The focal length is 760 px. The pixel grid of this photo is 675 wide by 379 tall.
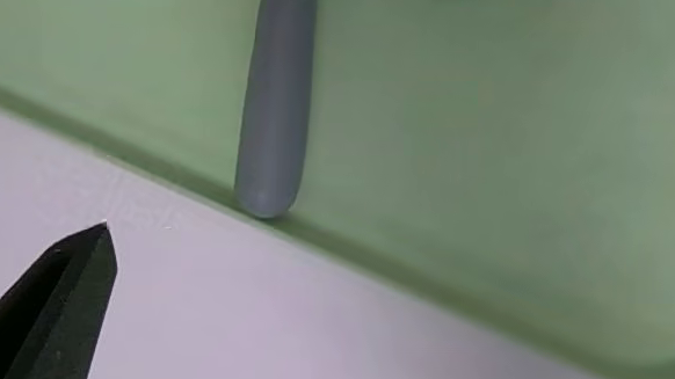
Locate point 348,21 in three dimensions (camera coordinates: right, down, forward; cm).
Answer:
(0.4, -6.0, 28.2)

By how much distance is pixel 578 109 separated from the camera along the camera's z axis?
26.4cm

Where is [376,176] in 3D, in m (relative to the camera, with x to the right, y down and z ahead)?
(0.014, -0.004, 0.284)

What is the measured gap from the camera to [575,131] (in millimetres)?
265

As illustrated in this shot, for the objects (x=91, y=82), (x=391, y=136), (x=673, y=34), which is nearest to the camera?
(x=673, y=34)

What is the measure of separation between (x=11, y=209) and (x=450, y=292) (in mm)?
192

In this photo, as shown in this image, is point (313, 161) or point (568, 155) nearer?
point (568, 155)

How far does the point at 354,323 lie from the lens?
0.958 feet

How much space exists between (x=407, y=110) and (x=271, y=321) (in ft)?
0.323

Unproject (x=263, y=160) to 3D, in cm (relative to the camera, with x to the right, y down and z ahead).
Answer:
(-2.6, -1.0, 27.4)

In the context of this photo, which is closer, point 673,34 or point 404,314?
point 673,34

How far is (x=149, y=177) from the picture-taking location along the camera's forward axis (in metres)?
0.306

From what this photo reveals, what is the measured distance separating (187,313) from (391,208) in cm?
9.7

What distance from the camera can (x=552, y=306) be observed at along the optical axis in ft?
0.894

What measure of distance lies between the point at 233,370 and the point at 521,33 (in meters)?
0.170

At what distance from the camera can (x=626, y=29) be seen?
0.847ft

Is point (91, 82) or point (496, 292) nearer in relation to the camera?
point (496, 292)

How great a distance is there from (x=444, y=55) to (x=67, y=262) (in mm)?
188

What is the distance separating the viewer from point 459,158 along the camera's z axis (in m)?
0.276

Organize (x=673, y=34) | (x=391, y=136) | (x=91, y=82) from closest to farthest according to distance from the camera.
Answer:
(x=673, y=34), (x=391, y=136), (x=91, y=82)

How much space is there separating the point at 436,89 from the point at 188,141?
0.099 m

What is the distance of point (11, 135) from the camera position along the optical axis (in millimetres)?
324

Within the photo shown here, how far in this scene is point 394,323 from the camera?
28.8cm
